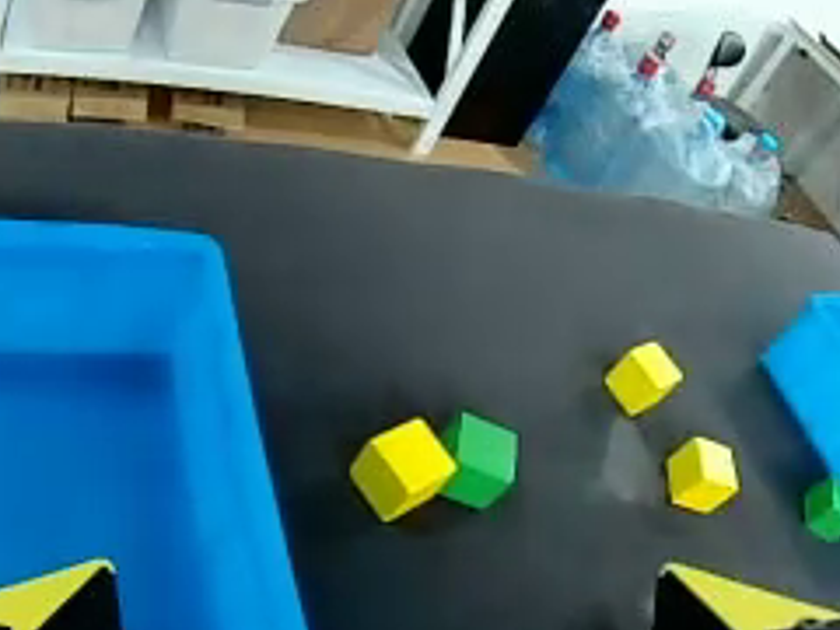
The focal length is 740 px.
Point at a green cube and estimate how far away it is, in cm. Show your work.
Position in the image: (484, 449)
Endpoints: (479, 418), (479, 509)
Size in pixels = 509 - 418 = 91 px
Actual size ~ 4.3 cm
Distance from the camera = focal length * actual size / size in pixels = 740 * 4.3 / 91 = 35.0 cm
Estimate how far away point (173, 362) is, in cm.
31.7
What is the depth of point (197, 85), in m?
1.525
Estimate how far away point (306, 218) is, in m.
0.431
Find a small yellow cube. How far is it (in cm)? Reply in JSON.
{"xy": [705, 474], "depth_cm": 38.3}
